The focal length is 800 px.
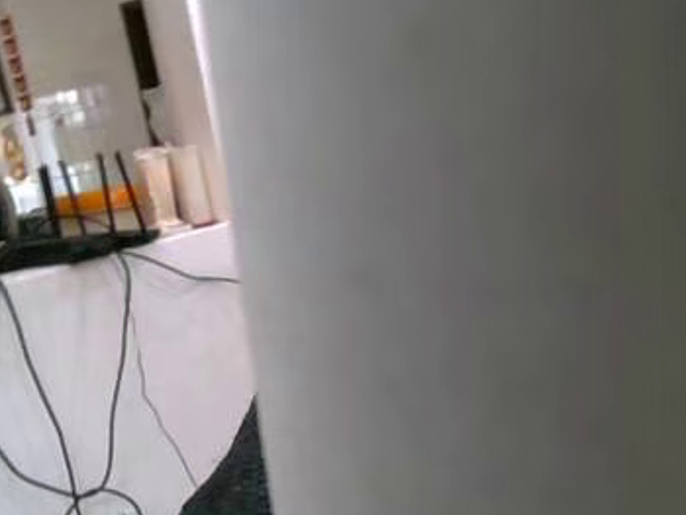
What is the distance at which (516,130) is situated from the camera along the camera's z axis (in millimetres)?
45

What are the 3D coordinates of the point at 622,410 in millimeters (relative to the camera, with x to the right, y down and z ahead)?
(17, 10, 48)

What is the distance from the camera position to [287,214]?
5.4 cm

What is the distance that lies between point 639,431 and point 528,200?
0.02 meters

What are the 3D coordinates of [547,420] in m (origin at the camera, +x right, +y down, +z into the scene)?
(0.013, 0.010, 0.050)

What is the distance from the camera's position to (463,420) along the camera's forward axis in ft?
0.17

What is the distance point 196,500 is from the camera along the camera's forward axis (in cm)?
7.5

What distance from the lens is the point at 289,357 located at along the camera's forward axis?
0.06 metres

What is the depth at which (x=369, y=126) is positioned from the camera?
0.158ft

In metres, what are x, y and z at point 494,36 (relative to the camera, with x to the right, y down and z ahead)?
(0.008, -0.012, 0.044)

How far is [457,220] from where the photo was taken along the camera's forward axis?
0.05 meters

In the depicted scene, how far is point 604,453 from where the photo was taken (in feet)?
0.16

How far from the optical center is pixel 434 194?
0.05 m
